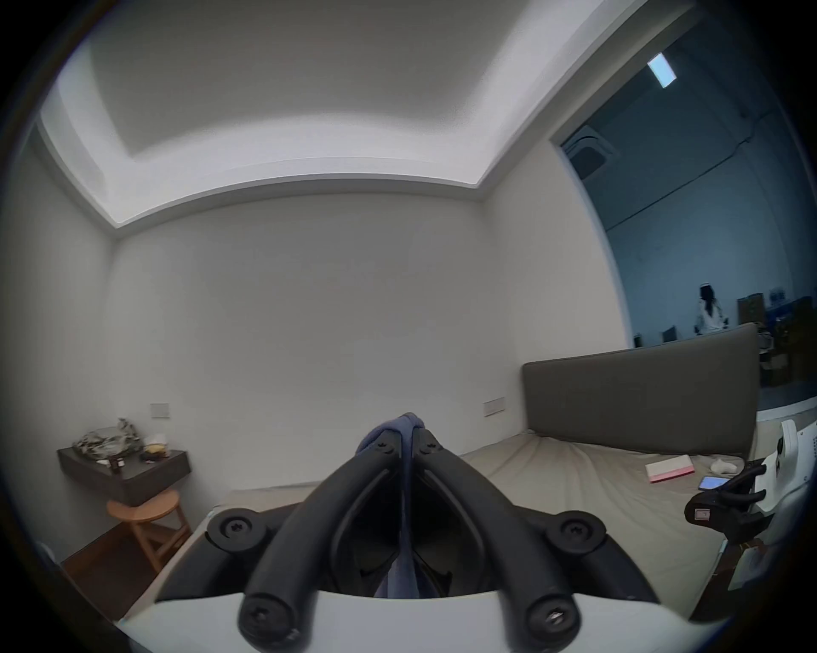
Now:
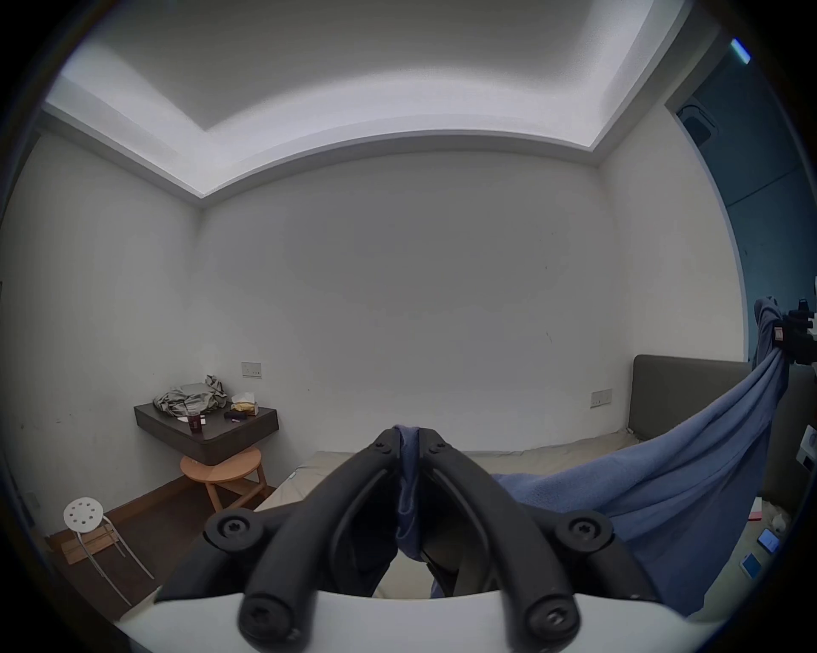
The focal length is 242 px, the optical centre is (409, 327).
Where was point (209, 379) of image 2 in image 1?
[122, 422]
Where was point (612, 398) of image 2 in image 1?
[506, 405]
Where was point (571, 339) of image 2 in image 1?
[456, 358]
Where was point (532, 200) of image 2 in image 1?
[415, 238]
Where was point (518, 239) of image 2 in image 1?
[401, 274]
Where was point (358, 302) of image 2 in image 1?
[255, 339]
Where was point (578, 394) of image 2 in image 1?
[471, 406]
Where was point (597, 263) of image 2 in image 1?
[477, 289]
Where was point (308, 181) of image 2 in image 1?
[214, 219]
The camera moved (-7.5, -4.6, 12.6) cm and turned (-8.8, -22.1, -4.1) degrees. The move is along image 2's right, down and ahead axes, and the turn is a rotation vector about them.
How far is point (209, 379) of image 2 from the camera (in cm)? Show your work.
Same point in image 1: (122, 422)
Lens distortion: too large to triangulate
Depth: about 130.1 cm
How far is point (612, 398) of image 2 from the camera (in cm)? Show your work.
Same point in image 1: (506, 405)
Lens distortion: too large to triangulate
Depth: about 112.6 cm
